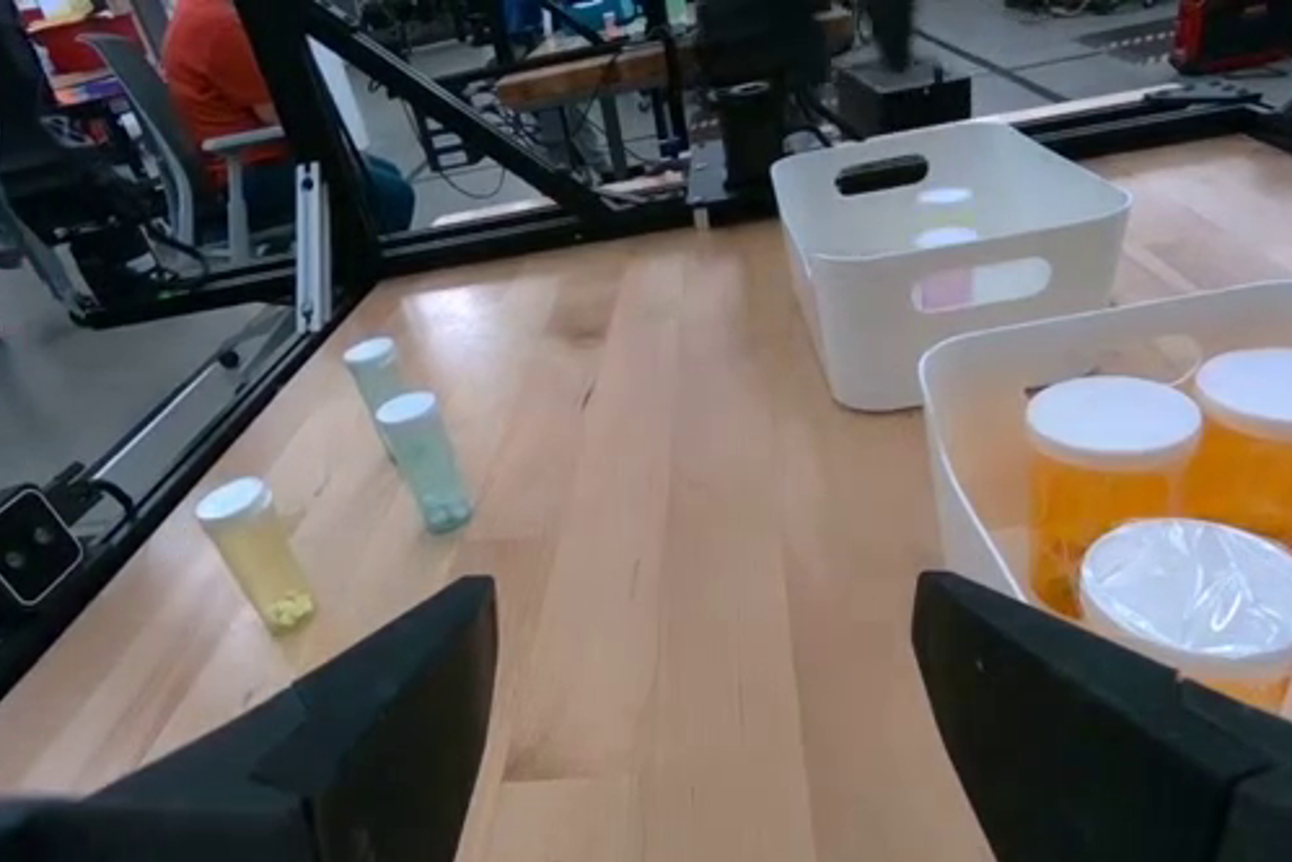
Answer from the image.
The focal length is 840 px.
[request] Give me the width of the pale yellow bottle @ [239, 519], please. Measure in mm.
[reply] around 24 mm
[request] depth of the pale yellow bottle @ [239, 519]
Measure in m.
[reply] around 0.319 m
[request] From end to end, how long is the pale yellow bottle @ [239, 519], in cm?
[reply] around 6.7 cm
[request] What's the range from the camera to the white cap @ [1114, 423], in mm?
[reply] around 242 mm
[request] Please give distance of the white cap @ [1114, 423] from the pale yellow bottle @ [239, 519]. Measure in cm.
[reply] around 30.2 cm
